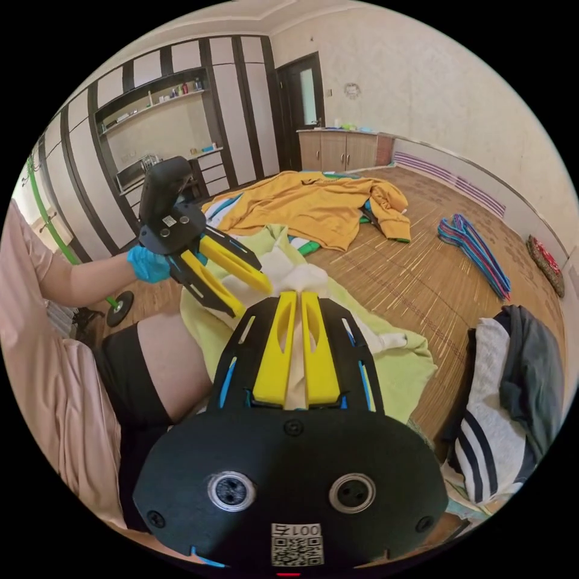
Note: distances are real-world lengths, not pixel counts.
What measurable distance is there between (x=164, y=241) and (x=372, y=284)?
0.402 metres

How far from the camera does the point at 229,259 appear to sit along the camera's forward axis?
0.174 meters

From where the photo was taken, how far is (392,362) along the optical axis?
0.779 ft

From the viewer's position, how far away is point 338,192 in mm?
568

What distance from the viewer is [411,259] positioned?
1.393 ft

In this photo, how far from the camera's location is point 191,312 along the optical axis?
1.008ft

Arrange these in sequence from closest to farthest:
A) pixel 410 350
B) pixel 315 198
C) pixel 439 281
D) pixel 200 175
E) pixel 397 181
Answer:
1. pixel 410 350
2. pixel 439 281
3. pixel 315 198
4. pixel 397 181
5. pixel 200 175

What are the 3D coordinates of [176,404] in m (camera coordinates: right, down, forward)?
(-0.220, 0.209, 0.237)

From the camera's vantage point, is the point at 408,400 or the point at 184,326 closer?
the point at 408,400

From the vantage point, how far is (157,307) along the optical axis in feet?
3.885

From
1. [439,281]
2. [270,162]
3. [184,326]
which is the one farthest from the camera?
[270,162]

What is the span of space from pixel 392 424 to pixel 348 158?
2.294 meters

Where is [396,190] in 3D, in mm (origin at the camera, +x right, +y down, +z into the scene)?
(418, -414, 519)

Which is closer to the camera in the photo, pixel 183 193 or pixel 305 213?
pixel 305 213

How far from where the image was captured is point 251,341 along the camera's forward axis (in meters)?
0.080

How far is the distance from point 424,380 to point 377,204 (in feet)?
1.976

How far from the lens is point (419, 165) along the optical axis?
1.210 metres

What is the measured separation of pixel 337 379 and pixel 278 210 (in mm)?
601

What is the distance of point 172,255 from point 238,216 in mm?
525

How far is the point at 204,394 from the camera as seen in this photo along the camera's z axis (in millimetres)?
290

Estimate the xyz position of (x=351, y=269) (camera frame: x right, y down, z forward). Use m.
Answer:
(0.152, -0.065, 0.412)

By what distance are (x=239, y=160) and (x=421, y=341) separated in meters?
3.436
